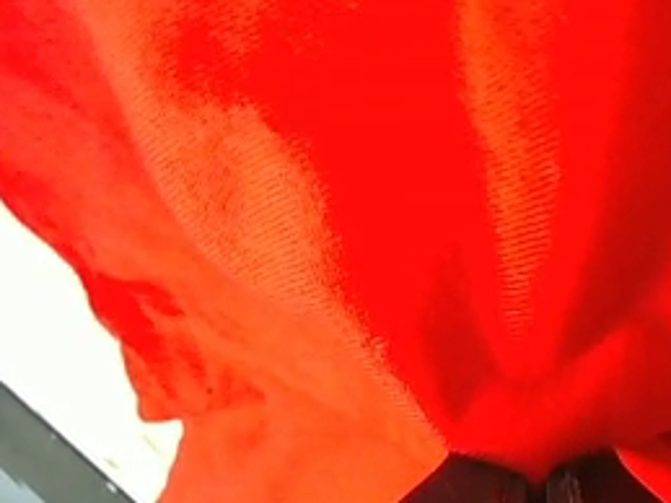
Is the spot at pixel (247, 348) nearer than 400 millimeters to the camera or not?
yes
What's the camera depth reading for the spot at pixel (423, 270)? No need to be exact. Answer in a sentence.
Looking through the camera, the spot at pixel (423, 270) is about 107 millimeters away.
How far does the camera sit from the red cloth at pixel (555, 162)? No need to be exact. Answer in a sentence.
The range from the camera to the red cloth at pixel (555, 162) is 97 millimeters.
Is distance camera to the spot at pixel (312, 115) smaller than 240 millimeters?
yes
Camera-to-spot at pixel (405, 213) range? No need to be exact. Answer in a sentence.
The spot at pixel (405, 213) sits 107 millimeters from the camera.
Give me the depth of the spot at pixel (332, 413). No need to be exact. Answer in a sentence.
By my estimate, the spot at pixel (332, 413) is 216 millimeters from the camera.
